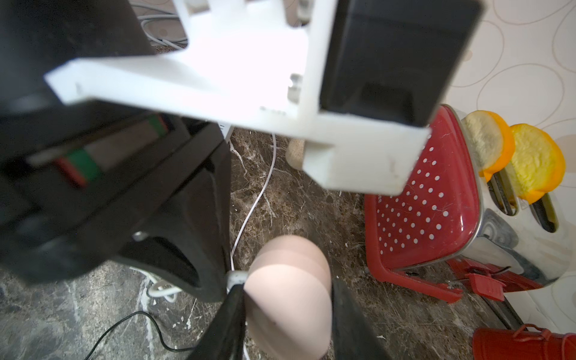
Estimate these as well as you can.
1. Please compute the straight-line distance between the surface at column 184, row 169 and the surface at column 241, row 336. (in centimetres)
7.1
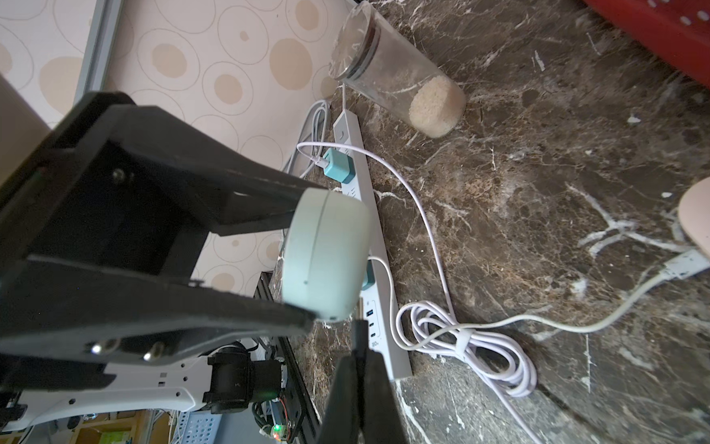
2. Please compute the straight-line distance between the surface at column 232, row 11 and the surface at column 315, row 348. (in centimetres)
65.6
